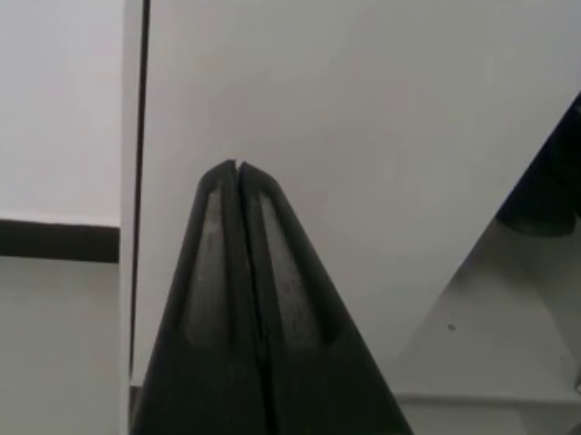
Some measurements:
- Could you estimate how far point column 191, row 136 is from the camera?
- 278 millimetres.
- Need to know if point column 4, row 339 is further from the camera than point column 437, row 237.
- Yes.
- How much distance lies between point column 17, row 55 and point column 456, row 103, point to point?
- 434 millimetres.
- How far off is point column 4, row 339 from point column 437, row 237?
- 519 millimetres.
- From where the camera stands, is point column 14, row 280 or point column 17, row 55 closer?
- Point column 17, row 55.
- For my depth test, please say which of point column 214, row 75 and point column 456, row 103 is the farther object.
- Point column 456, row 103.
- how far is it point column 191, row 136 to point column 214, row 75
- 38 millimetres.
